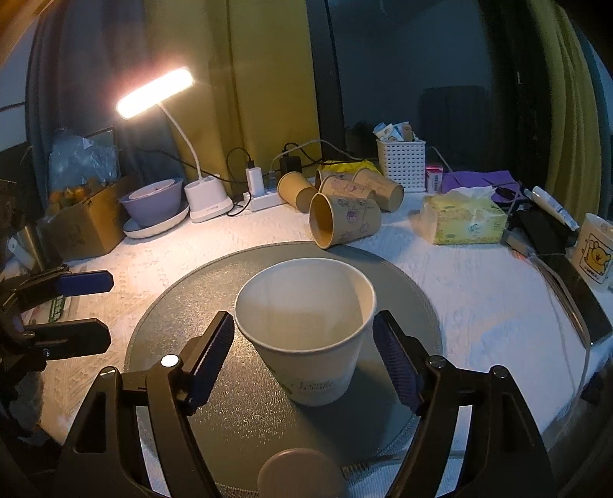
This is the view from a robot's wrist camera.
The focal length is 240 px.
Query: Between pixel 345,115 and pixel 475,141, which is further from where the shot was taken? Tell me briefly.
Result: Pixel 475,141, I'd say.
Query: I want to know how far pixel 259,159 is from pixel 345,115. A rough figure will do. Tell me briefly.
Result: ~25 cm
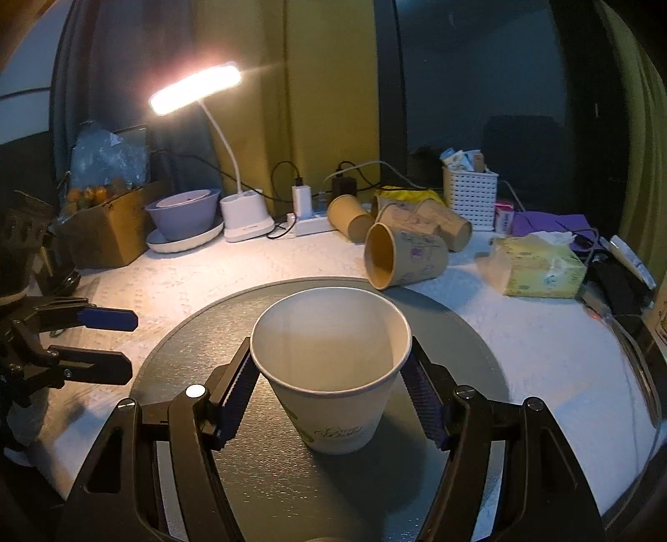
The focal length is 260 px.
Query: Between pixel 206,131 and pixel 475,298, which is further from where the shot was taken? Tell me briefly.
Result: Pixel 206,131, I'd say.
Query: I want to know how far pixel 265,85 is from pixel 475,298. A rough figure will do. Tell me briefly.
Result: ~50 cm
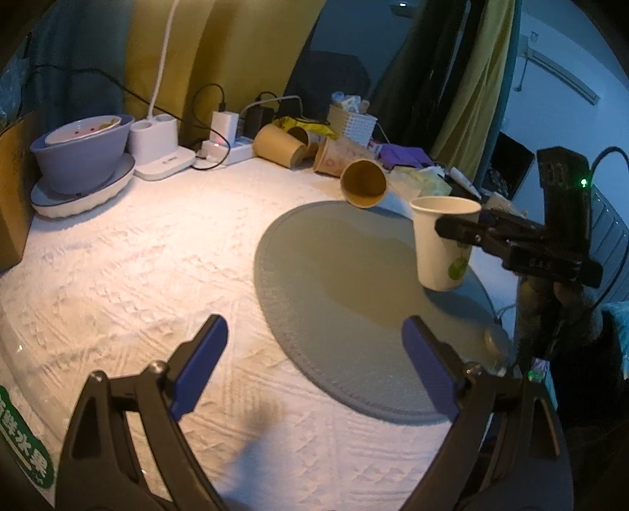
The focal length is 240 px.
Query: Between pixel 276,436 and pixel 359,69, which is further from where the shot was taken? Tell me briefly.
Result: Pixel 359,69, I'd say.
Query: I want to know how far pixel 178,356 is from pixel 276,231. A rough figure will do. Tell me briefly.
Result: ~20 cm
